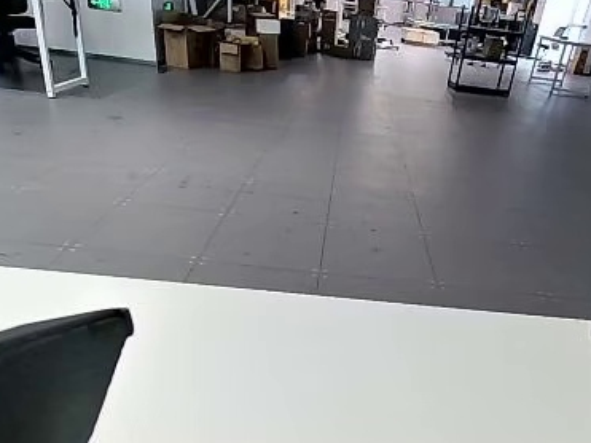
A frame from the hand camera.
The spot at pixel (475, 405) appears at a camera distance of 33.4 cm.
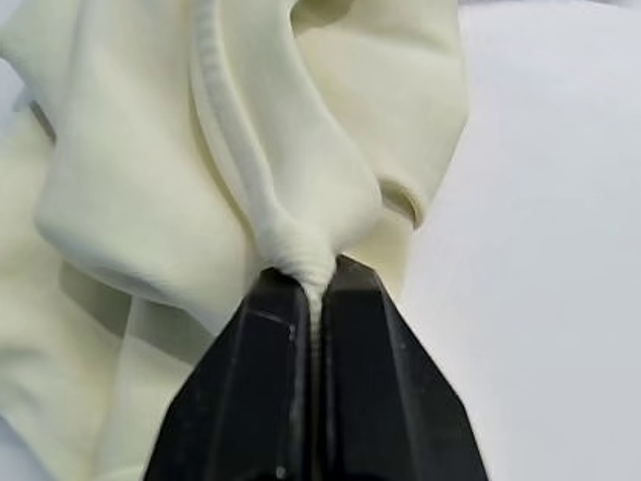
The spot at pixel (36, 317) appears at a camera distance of 12.3 cm.
